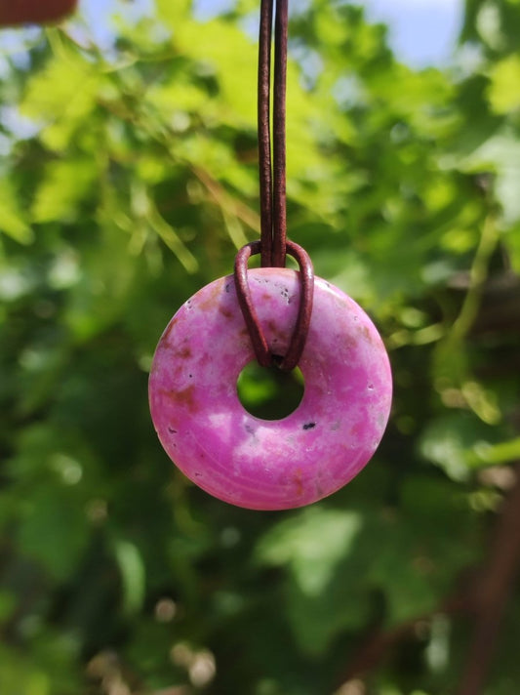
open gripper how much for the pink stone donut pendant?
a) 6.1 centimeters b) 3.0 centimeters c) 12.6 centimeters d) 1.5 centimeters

b) 3.0 centimeters

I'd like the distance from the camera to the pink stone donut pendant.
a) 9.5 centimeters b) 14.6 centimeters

b) 14.6 centimeters

